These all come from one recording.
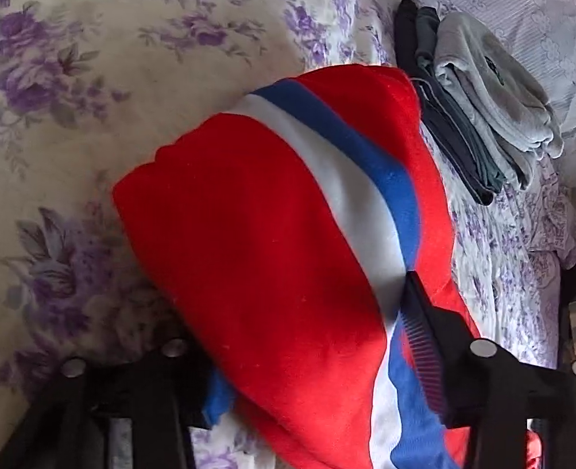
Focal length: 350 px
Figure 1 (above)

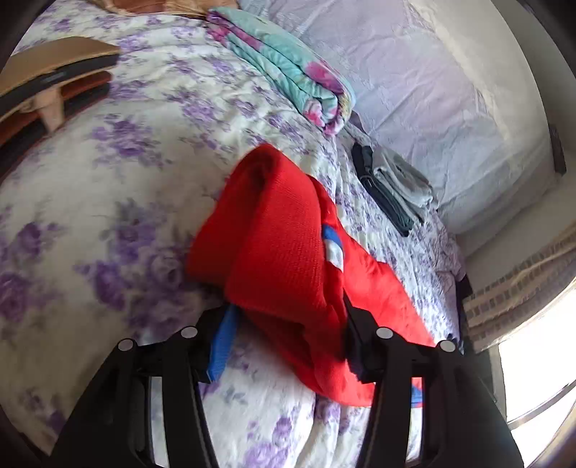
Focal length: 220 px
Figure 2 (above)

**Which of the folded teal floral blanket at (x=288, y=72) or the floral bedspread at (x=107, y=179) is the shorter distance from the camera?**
The floral bedspread is closest.

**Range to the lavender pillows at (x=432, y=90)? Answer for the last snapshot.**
Approximately 584 millimeters.

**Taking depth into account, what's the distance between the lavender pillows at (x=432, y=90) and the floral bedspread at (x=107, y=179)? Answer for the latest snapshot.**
993 millimeters or so.

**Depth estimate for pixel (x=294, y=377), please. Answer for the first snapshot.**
Around 83 millimeters.

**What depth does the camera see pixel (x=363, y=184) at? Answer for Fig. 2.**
The depth is 518 millimeters.

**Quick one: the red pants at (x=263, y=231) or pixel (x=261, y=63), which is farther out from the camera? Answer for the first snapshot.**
Pixel (x=261, y=63) lies farther out.

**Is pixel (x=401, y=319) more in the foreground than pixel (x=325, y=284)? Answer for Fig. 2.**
No

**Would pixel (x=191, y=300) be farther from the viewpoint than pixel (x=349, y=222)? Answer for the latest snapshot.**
No

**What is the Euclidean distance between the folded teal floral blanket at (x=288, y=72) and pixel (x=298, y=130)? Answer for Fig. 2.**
They're about 181 millimeters apart.

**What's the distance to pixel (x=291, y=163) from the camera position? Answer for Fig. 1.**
Pixel (x=291, y=163) sits about 91 millimeters away.

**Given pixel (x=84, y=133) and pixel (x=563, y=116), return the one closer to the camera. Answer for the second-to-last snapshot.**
Pixel (x=84, y=133) is closer.

